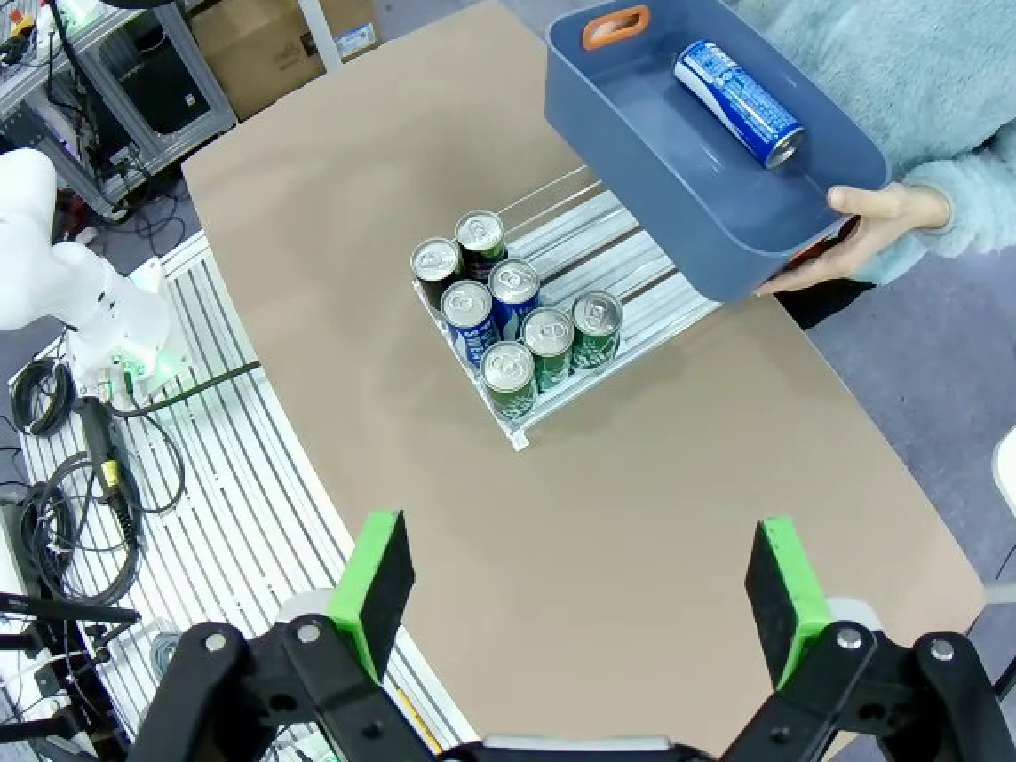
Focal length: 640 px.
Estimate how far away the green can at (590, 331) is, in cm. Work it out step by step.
True span ~ 4.3 cm
Edge pixels: (574, 331), (619, 331)
Span in pixels = 619 - 574 = 45 px
Distance from the camera = focal length * true span / span in pixels = 640 * 4.3 / 45 = 61.2 cm
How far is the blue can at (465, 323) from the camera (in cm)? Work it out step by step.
True span ~ 4.4 cm
Edge pixels: (449, 329), (491, 315)
Span in pixels = sqrt((491 - 449)**2 + (329 - 315)**2) = 44 px
Distance from the camera = focal length * true span / span in pixels = 640 * 4.4 / 44 = 64.0 cm
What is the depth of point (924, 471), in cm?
161.3
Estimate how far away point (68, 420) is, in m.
0.850
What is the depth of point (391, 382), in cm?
74.8
